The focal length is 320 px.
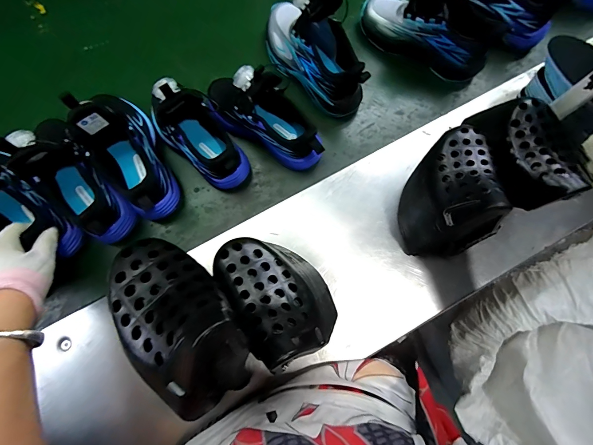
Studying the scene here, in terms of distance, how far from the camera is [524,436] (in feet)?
1.92

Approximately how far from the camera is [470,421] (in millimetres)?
568

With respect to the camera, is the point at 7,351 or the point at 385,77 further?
the point at 385,77

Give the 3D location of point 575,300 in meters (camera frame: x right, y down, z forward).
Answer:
(0.444, 0.124, 0.514)

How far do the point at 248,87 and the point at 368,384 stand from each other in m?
0.40

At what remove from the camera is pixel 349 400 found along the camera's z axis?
34.8cm

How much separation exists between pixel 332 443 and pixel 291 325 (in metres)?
0.10

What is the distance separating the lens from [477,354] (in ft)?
1.91

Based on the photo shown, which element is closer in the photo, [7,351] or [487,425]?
[7,351]

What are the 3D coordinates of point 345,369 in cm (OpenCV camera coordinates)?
(6.0, 18.2, 39.9)

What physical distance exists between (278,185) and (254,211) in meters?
0.05

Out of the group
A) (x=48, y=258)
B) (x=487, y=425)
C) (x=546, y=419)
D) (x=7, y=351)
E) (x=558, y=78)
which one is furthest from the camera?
(x=487, y=425)

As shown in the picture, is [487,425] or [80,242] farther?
[487,425]

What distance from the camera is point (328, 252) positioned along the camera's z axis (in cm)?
46.1

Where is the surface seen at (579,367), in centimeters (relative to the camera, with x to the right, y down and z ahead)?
(46.0, 23.5, 52.3)

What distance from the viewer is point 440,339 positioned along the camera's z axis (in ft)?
2.40

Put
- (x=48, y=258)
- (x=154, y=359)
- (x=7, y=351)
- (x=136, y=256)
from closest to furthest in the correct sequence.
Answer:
(x=154, y=359), (x=136, y=256), (x=7, y=351), (x=48, y=258)

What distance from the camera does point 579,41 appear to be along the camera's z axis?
1.695 ft

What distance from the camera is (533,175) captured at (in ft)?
1.10

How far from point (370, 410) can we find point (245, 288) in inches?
7.53

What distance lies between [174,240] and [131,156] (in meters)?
0.14

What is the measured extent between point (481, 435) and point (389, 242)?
400mm

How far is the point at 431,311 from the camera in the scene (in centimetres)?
42.8
